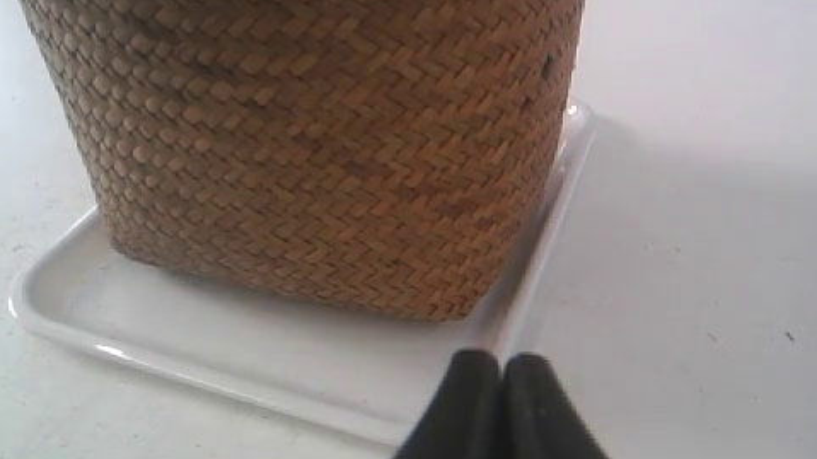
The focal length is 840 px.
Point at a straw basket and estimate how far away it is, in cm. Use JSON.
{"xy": [304, 24], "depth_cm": 25.1}
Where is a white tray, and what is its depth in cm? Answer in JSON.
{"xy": [360, 374], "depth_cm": 33.7}
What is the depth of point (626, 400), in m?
0.335
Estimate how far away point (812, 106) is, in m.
0.540
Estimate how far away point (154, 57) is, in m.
0.267
